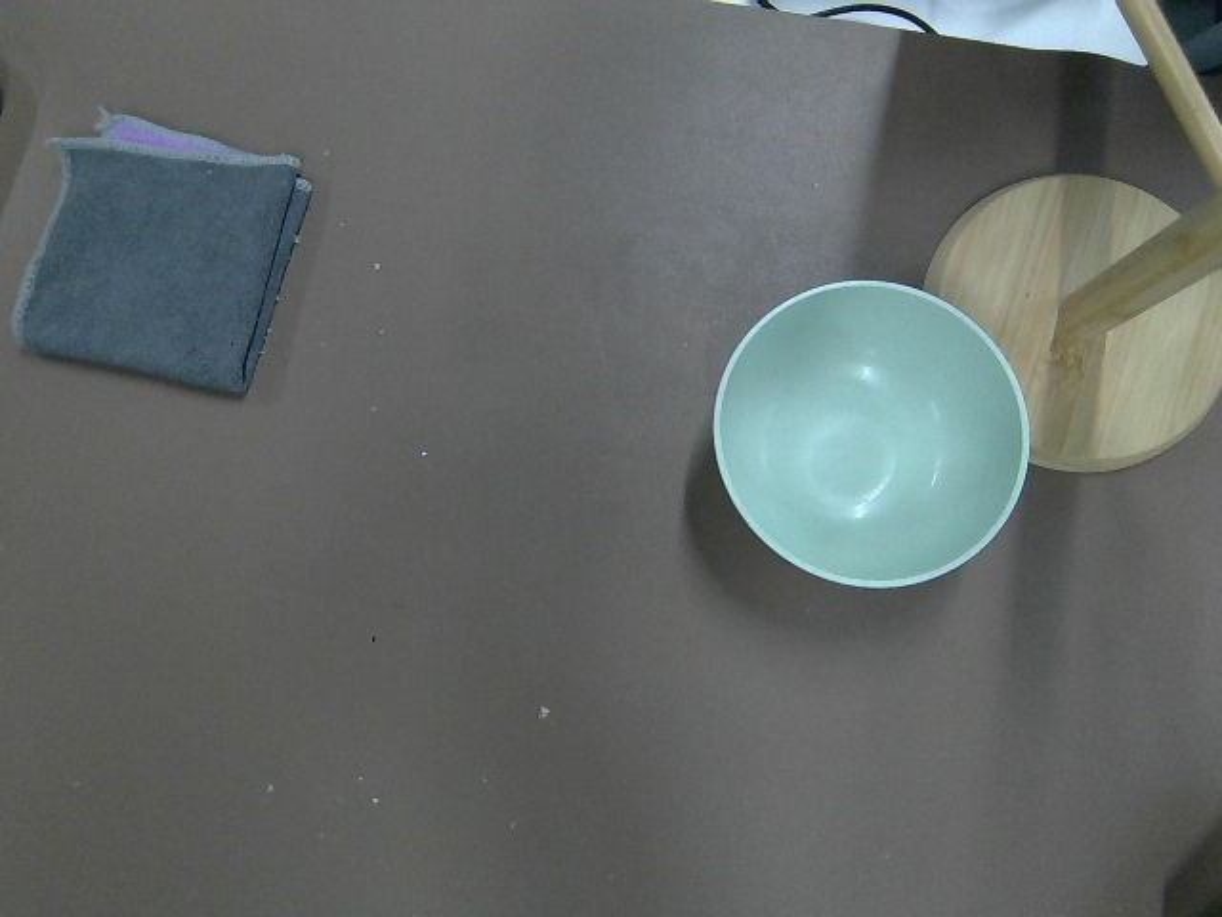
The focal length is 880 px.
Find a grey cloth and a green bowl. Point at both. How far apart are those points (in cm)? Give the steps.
Grey cloth: pixel (155, 276), depth ~ 44.8 cm
Green bowl: pixel (871, 438), depth ~ 42.0 cm
Offset across the image ~ 36.5 cm
Depth offset = 44.8 - 42.0 = 2.8 cm
Total distance = sqrt(offset across the image**2 + depth offset**2) = sqrt(36.5**2 + 2.8**2) = 36.6 cm
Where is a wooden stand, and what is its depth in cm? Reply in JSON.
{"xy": [1083, 276], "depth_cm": 43.1}
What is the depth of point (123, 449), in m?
0.443
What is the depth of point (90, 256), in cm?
45.1
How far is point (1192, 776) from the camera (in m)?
0.402
